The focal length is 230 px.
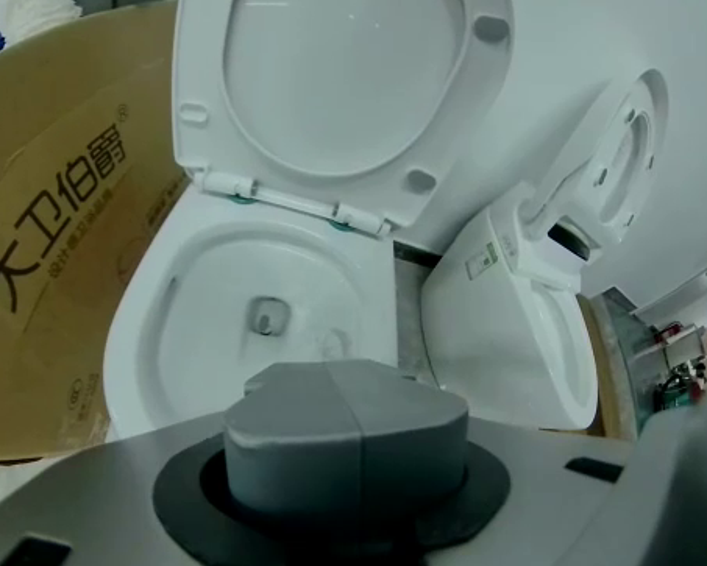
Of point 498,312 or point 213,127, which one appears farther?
point 498,312

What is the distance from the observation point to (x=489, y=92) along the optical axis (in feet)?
0.687

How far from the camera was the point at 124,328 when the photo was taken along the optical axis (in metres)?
0.188

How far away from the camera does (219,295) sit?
36.7 cm

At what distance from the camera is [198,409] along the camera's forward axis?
0.829ft

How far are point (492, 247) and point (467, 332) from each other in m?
0.240

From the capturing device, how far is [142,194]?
38.7cm

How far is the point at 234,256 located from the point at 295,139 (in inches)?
8.38

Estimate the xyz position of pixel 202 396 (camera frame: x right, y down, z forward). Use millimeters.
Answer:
(-210, 162, 274)

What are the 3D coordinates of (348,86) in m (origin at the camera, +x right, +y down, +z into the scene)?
(-0.001, -0.221, 0.220)

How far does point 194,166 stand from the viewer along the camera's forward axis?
0.861 ft

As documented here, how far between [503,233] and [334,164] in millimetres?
476

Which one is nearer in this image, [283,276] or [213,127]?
[213,127]

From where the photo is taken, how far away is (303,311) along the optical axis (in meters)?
0.454

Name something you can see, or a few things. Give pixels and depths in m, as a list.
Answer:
- bowl (208, 289): 0.345 m

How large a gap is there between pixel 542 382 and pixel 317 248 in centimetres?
55.9

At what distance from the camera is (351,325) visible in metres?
0.358
